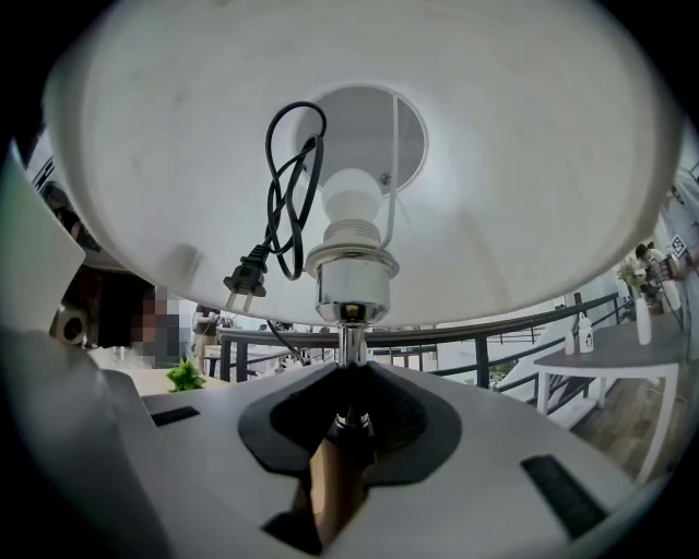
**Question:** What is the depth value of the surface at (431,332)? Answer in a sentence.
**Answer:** It's 81.7 centimeters away.

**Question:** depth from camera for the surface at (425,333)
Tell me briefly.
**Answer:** Roughly 81.4 centimeters.

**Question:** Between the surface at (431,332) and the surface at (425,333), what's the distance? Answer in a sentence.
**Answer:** I'd say 4.0 centimeters.

